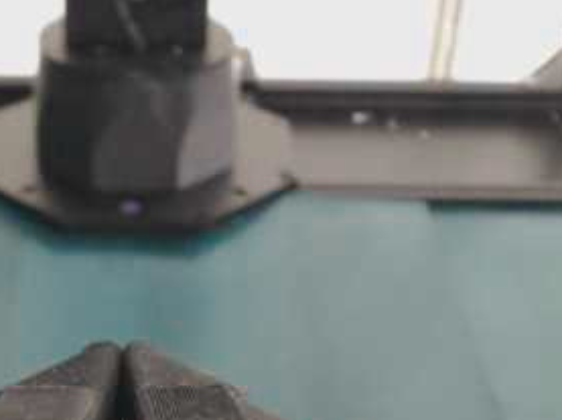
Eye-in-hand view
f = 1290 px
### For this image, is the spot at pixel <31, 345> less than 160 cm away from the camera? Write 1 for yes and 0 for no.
1

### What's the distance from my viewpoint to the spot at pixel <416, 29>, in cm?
123.2 cm.

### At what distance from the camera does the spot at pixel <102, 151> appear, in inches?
29.9 in.

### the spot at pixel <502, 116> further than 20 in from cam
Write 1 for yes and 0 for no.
1

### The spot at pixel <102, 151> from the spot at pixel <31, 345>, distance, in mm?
151 mm.

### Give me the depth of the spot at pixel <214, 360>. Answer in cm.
65.2 cm.

